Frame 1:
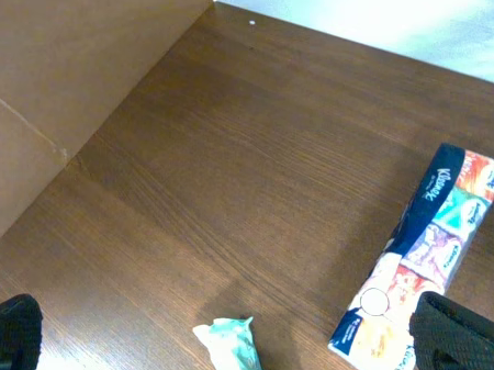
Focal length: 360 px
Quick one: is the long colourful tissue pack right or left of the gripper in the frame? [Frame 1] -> Right.
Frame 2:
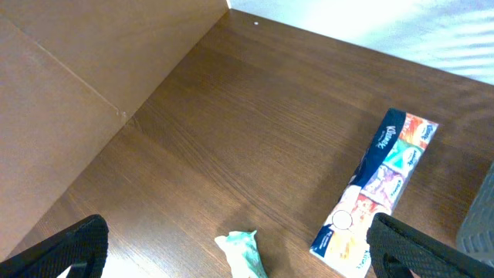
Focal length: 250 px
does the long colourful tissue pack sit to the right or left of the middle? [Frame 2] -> Right.
